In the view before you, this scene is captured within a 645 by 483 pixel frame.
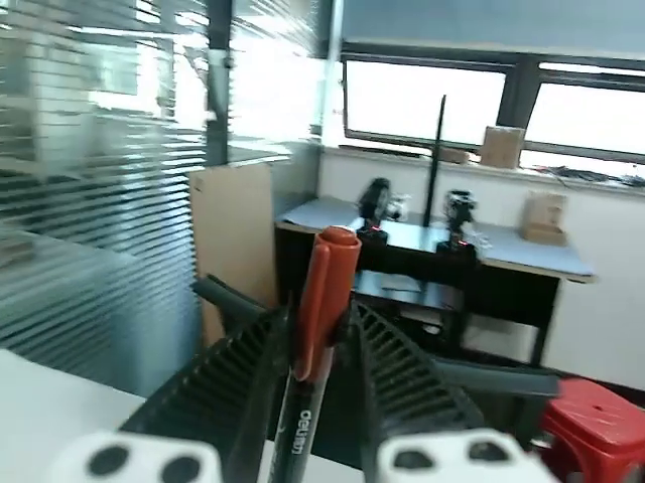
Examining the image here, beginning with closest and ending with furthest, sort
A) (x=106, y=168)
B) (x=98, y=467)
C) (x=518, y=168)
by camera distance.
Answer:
1. (x=98, y=467)
2. (x=106, y=168)
3. (x=518, y=168)

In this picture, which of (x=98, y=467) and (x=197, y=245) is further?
(x=197, y=245)

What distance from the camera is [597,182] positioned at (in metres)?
2.067

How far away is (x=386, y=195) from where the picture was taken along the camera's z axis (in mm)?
1365

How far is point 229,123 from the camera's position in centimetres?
144.0

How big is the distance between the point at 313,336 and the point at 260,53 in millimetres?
1566

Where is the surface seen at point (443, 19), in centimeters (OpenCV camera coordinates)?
(48.8, -97.6, 200.1)

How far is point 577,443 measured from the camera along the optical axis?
130.1 cm

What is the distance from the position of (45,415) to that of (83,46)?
72.0cm

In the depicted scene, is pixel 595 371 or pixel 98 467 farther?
pixel 595 371

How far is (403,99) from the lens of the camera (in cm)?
217.8

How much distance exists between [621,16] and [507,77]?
0.484 metres

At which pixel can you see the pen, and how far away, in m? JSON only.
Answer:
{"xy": [320, 302], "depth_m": 0.133}

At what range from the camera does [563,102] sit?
204.7 centimetres

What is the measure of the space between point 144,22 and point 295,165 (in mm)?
940

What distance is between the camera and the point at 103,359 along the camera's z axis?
1.116m

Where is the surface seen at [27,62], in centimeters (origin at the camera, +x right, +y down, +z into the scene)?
(-56.1, -33.0, 83.3)

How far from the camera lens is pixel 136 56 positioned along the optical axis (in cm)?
105.8
